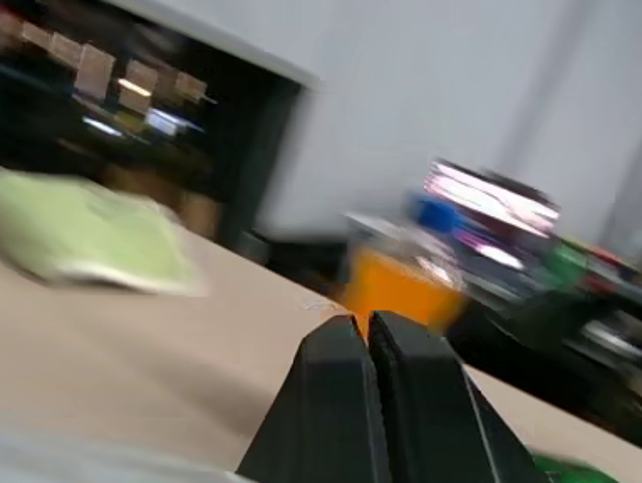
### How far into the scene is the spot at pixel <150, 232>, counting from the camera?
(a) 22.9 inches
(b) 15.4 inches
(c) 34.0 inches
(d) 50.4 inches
(a) 22.9 inches

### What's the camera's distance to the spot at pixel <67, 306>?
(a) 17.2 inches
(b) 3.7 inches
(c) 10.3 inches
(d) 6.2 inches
(a) 17.2 inches

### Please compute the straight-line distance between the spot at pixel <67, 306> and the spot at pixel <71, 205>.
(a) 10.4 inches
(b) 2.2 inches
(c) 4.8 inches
(c) 4.8 inches

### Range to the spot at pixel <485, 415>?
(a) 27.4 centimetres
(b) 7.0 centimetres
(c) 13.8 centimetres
(b) 7.0 centimetres

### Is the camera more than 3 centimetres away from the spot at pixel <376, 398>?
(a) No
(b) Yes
(b) Yes

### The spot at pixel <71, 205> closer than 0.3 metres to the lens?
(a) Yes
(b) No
(b) No

